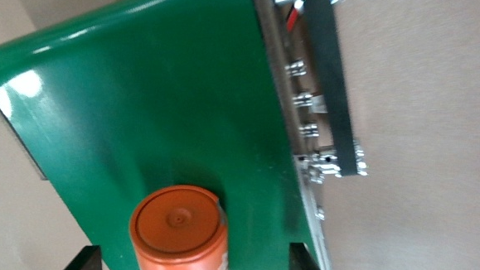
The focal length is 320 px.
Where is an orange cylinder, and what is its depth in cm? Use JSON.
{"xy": [178, 225], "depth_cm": 14.3}
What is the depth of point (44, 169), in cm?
18.8
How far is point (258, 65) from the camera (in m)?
0.12
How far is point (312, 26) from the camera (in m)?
0.11
